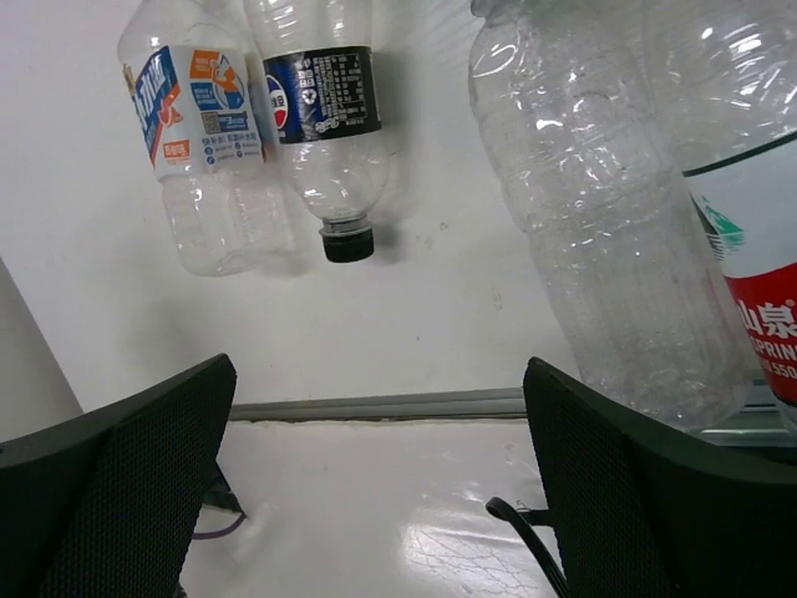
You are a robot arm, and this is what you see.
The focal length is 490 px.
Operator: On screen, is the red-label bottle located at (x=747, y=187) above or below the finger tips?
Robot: above
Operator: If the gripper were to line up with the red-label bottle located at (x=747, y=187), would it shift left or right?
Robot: right
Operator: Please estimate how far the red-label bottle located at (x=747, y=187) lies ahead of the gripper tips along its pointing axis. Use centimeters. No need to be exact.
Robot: 4 centimeters
